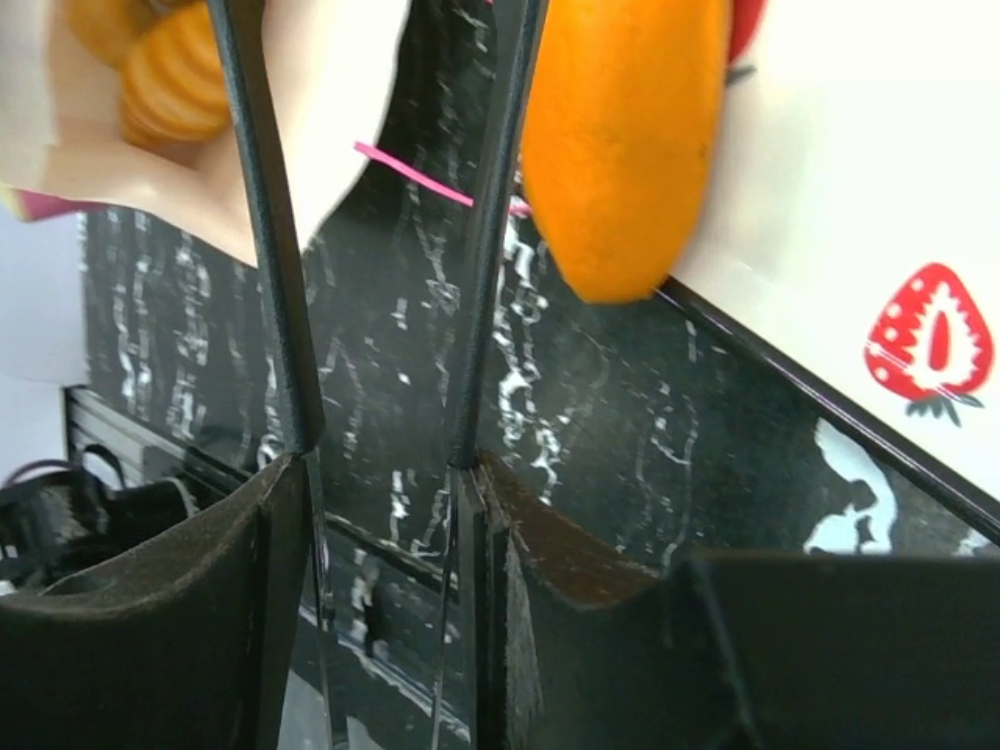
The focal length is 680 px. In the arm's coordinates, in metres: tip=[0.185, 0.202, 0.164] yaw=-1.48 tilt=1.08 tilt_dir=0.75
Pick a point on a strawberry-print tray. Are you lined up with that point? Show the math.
Strawberry-print tray: pixel (886, 250)
Going straight down, the gripper lands at: (695, 400)
Offset right in the image ≈ 0.058 m
Offset up in the image ≈ 0.051 m
Image right, in the arm's axes = (cos(yaw), sin(yaw)) = (cos(-1.48), sin(-1.48)) = (0.091, -0.996)
Image up, in the arm's axes = (-sin(yaw), cos(yaw)) = (0.996, 0.091)
Move = offset right × image right + offset up × image up = 0.058 × (0.091, -0.996) + 0.051 × (0.996, 0.091) = (0.056, -0.053) m
Target = tip + move = (0.185, 0.202) + (0.056, -0.053) = (0.241, 0.149) m
Distance to move = √(0.056² + (-0.053)²) = 0.077 m
Lined up (within 0.02 m)? 0.077 ≥ 0.02, so no
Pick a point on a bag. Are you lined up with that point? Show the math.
Bag: pixel (27, 113)
Going straight down, the gripper lands at: (695, 400)
Offset right in the image ≈ -0.206 m
Offset up in the image ≈ 0.114 m
Image right, in the arm's axes = (cos(yaw), sin(yaw)) = (cos(-1.48), sin(-1.48)) = (0.091, -0.996)
Image up, in the arm's axes = (-sin(yaw), cos(yaw)) = (0.996, 0.091)
Move = offset right × image right + offset up × image up = -0.206 × (0.091, -0.996) + 0.114 × (0.996, 0.091) = (0.095, 0.216) m
Target = tip + move = (0.185, 0.202) + (0.095, 0.216) = (0.280, 0.418) m
Distance to move = √(0.095² + 0.216²) = 0.236 m
Lined up (within 0.02 m)? 0.236 ≥ 0.02, so no
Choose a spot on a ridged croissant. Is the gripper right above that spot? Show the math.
Ridged croissant: pixel (174, 92)
Going straight down, the gripper lands at: (695, 400)
Offset right in the image ≈ -0.294 m
Offset up in the image ≈ 0.163 m
Image right, in the arm's axes = (cos(yaw), sin(yaw)) = (cos(-1.48), sin(-1.48)) = (0.091, -0.996)
Image up, in the arm's axes = (-sin(yaw), cos(yaw)) = (0.996, 0.091)
Move = offset right × image right + offset up × image up = -0.294 × (0.091, -0.996) + 0.163 × (0.996, 0.091) = (0.136, 0.308) m
Target = tip + move = (0.185, 0.202) + (0.136, 0.308) = (0.321, 0.510) m
Distance to move = √(0.136² + 0.308²) = 0.337 m
Lined up (within 0.02 m)? 0.337 ≥ 0.02, so no
